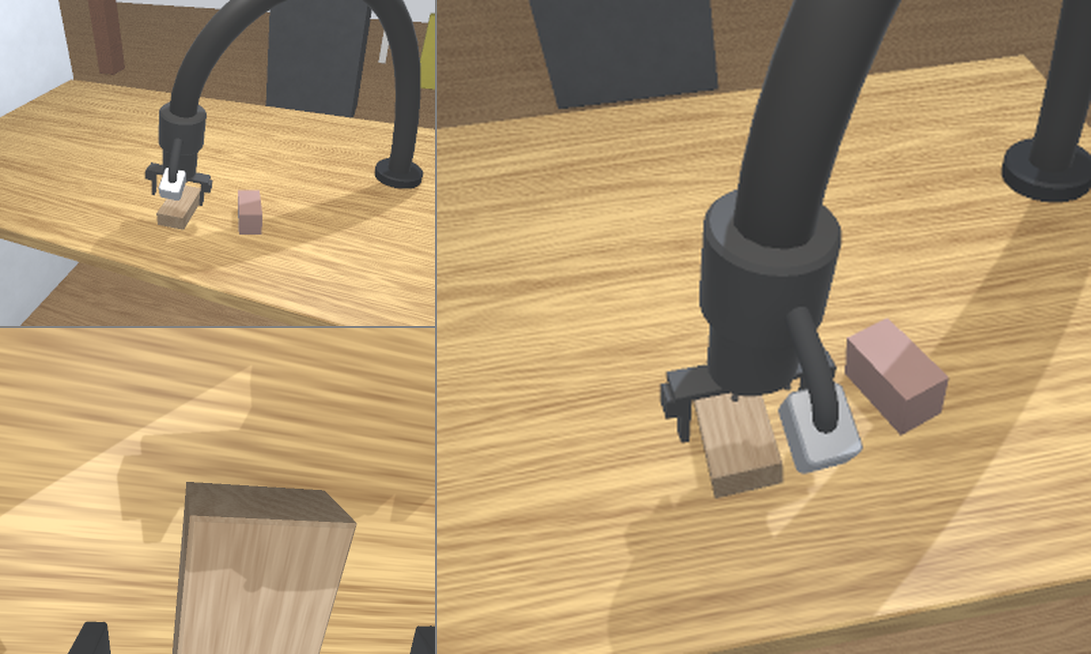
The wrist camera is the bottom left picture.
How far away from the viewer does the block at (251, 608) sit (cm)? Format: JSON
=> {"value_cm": 11}
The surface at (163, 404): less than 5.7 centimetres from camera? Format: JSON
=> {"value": false}
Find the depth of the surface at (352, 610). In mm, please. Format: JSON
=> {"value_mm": 155}
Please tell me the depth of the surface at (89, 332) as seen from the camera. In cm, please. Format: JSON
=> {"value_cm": 10}
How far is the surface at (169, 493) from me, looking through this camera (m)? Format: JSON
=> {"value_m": 0.13}
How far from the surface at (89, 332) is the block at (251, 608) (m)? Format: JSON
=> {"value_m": 0.09}
